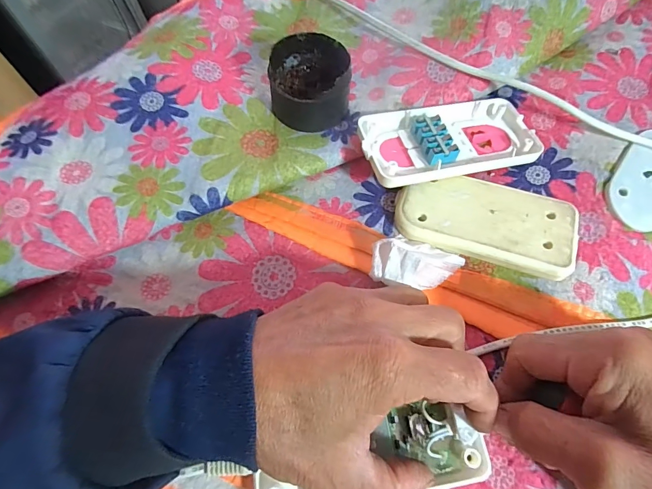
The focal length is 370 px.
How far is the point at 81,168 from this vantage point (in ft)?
0.824

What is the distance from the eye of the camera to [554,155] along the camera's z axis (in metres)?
0.269

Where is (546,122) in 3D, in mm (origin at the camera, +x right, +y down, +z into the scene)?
(169, -94, 281)

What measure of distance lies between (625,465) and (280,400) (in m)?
0.138

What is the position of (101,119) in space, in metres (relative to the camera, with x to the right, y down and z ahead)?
(-0.154, -0.086, 0.265)

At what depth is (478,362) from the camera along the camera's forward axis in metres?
0.174

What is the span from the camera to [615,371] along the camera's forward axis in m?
0.155

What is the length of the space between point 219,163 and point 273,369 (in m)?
0.150

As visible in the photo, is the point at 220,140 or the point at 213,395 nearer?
the point at 213,395

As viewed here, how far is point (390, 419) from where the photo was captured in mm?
211

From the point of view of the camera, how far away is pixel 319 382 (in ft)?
0.515

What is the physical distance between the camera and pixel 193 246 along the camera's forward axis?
26.6 cm

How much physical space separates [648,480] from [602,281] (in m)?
0.126

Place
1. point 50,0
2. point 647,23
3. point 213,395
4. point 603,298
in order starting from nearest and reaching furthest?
point 213,395 < point 603,298 < point 647,23 < point 50,0

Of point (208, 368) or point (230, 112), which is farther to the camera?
point (230, 112)

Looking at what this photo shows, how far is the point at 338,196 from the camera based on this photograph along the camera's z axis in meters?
0.268

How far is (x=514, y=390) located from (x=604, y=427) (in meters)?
0.045

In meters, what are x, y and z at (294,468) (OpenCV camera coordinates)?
(-0.013, 0.095, 0.159)

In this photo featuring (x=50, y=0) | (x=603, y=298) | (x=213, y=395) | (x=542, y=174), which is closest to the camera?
(x=213, y=395)

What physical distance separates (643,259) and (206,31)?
0.364 m

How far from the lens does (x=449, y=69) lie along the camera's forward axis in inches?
11.15

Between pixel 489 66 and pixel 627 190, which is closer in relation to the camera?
pixel 627 190

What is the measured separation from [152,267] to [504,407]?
23.3 cm
